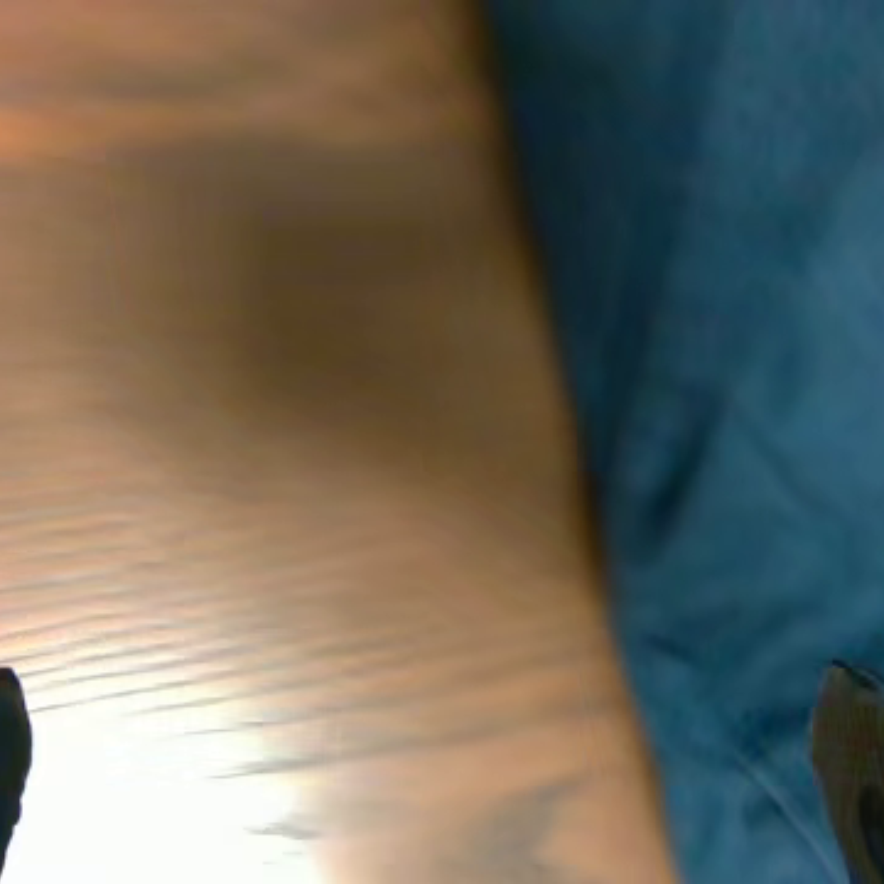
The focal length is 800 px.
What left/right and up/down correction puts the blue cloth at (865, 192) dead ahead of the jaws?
129 mm right; 41 mm up
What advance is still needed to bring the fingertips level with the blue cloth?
About 166 mm
